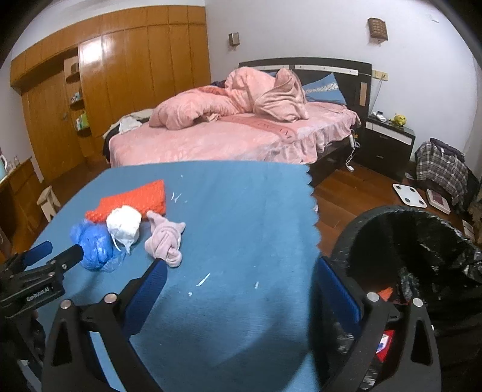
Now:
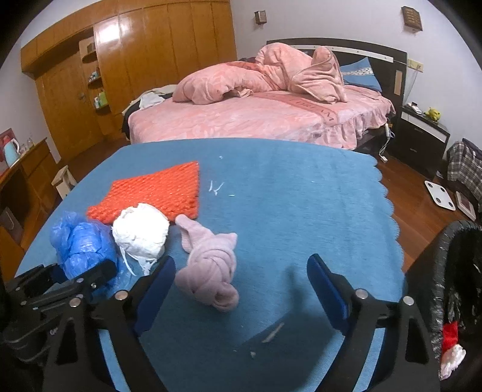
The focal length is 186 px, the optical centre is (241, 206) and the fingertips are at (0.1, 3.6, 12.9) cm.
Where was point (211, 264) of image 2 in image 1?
[165, 234]
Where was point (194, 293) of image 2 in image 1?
[155, 252]
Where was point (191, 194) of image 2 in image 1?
[158, 201]
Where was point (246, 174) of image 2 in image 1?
[198, 186]
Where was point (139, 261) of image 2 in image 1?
[124, 243]
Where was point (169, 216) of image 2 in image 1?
[142, 211]
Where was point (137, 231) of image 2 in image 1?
[122, 221]
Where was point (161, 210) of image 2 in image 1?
[138, 211]
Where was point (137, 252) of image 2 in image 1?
[122, 235]
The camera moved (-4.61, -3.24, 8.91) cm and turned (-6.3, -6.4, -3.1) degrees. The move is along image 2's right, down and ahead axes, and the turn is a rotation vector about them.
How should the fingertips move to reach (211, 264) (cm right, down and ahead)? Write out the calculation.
Same point in image 1: (165, 234)
Lens distortion: small
Without the rotation = (165, 234) rotated by (6.3, 6.4, 3.1) degrees = (188, 209)
Disparity in y = 209 - 264 = -55 px
Pixels from centre = 209 - 206 = 3 px
Depth = (focal length * move down - pixels from centre * move ahead) / disparity = (186 * (-3.24) - 3 * 8.91) / (-55) = (-602.64 - 26.73) / (-55) = -629.37 / (-55) = 11.4 cm
Right of the camera: about -1.9 cm
Down from the camera: about 3.8 cm
Offset = (right, down, depth) - fingertips = (-1.9, 3.8, 11.4) - (0.1, 3.6, 12.9) = (-2.0, 0.2, -1.5) cm
If I closed now, would that point be between the fingertips? maybe
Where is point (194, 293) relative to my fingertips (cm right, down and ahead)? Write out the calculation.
Same point in image 1: (155, 252)
Lens distortion: large, but it has little effect on this depth
Without the rotation = (155, 252) rotated by (6.3, 6.4, 3.1) degrees = (179, 225)
Disparity in y = 225 - 293 = -68 px
Pixels from centre = 225 - 206 = 19 px
Depth = (focal length * move down - pixels from centre * move ahead) / disparity = (186 * (-3.24) - 19 * 8.91) / (-68) = (-602.64 - 169.29) / (-68) = -771.93 / (-68) = 11.4 cm
Right of the camera: about -3.2 cm
Down from the camera: about 5.9 cm
Offset = (right, down, depth) - fingertips = (-3.2, 5.9, 11.4) - (0.1, 3.6, 12.9) = (-3.3, 2.3, -1.5) cm
If I closed now, would that point be between the fingertips? no
